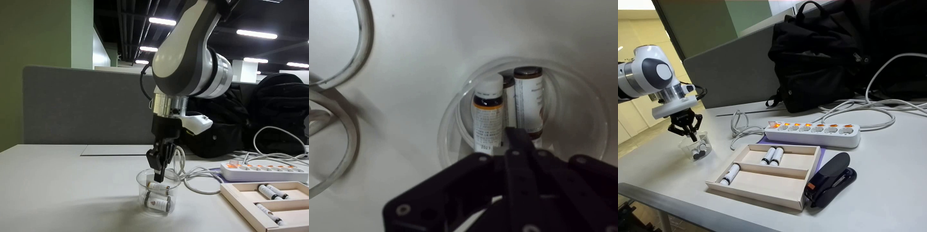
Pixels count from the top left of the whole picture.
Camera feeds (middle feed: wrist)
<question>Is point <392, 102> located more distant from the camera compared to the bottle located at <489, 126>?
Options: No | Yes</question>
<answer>Yes</answer>
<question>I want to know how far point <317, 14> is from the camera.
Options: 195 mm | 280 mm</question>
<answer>195 mm</answer>
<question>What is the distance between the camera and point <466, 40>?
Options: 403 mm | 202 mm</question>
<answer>202 mm</answer>
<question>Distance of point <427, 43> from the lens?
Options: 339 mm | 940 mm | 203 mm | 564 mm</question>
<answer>203 mm</answer>
